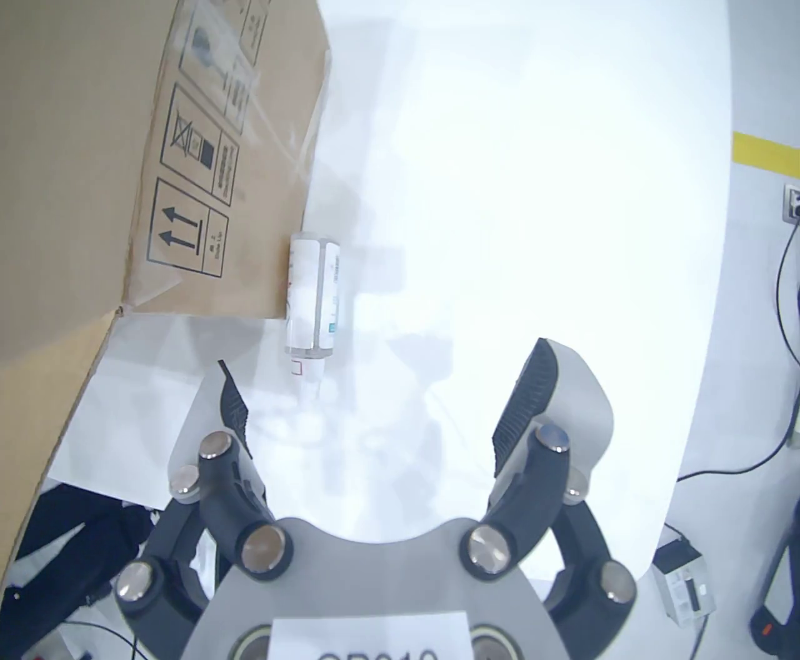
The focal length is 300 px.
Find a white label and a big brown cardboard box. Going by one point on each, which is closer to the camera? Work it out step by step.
White label: pixel (312, 294), depth ≈ 23.3 cm
Big brown cardboard box: pixel (157, 125), depth ≈ 10.8 cm
Depths: 10.8 < 23.3
Closer to the camera: big brown cardboard box
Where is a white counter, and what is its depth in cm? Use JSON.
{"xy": [531, 187], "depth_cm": 24.2}
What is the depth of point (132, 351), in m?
0.295
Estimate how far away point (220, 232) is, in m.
0.161
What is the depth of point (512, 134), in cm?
23.8
